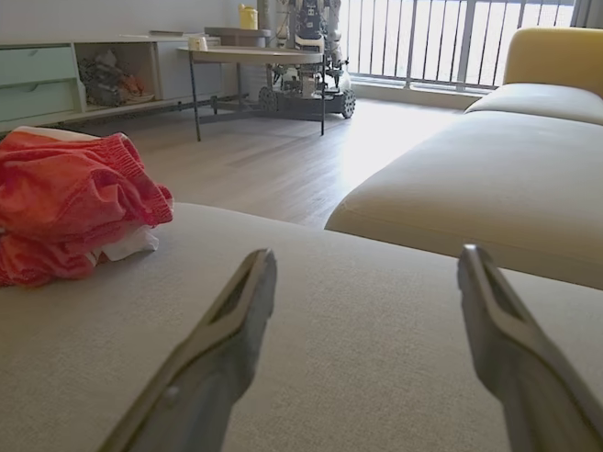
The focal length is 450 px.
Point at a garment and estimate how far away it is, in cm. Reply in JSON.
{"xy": [57, 213], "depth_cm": 37.8}
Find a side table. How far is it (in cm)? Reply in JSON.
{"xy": [249, 53], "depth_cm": 236.2}
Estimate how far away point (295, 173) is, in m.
2.054
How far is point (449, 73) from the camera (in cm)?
408.4
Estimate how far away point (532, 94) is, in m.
2.048
